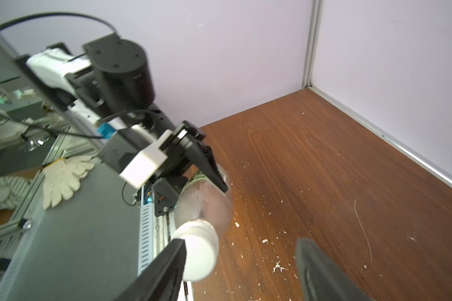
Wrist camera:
**How far must the end effector travel sideways and vertically to aim directly at the bottle cap near column 201, row 258?**
2.6 cm left, 3.9 cm down

**Moving forward 4.4 cm along where it's aimed, does the hand stay short of the bottle cap near column 201, row 258?**
No

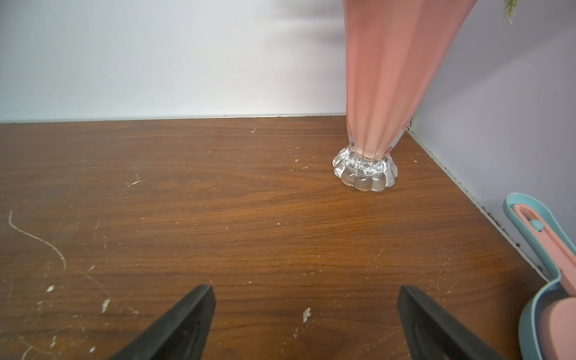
**How far must the end effector travel sideways and vertically to aim directly at the pink flower vase near column 395, row 77?**
8.9 cm right, 8.4 cm up

**Moving forward 6.9 cm along where it's aimed, does the hand stay short of the pink flower vase near column 395, row 77?**
Yes

